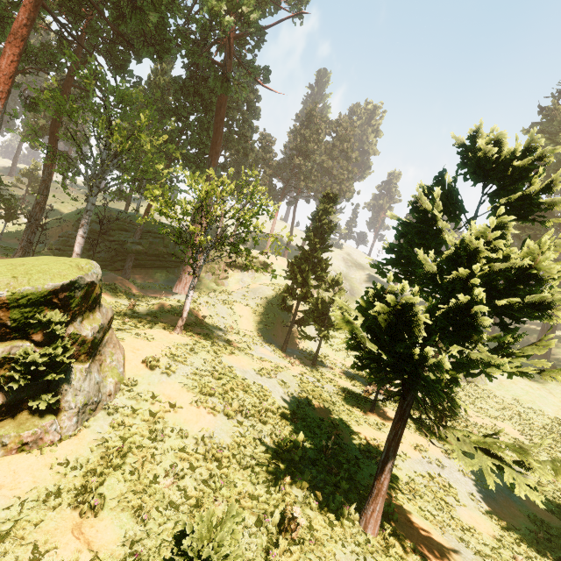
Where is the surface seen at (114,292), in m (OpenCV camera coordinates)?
(-13.89, 0.99, 23.45)

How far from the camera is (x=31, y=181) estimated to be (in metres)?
52.9

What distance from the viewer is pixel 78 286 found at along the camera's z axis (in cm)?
859

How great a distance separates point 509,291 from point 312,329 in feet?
89.5

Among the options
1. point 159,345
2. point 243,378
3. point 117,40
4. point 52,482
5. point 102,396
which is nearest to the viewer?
point 52,482

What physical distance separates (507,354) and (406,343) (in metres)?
4.14

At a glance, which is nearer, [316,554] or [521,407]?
[316,554]

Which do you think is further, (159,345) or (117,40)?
(117,40)

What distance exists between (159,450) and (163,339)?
651cm

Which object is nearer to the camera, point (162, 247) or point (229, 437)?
point (229, 437)

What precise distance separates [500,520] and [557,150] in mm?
16347

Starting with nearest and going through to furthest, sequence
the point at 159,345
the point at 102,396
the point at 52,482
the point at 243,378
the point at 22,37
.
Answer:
the point at 52,482, the point at 102,396, the point at 159,345, the point at 243,378, the point at 22,37

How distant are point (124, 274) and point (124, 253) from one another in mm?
2635

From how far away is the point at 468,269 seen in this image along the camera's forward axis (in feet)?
24.6

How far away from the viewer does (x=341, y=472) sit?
1141cm

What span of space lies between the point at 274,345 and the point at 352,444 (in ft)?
49.2

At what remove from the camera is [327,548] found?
765 cm

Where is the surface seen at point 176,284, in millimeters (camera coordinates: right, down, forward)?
(-10733, 408, 28984)

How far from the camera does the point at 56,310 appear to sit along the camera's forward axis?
7961 millimetres

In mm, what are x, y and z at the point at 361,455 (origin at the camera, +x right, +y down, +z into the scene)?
(3963, 8548, 13711)

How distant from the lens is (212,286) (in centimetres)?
3975

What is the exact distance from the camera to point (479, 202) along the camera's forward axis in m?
9.75

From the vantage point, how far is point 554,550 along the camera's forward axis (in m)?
12.5
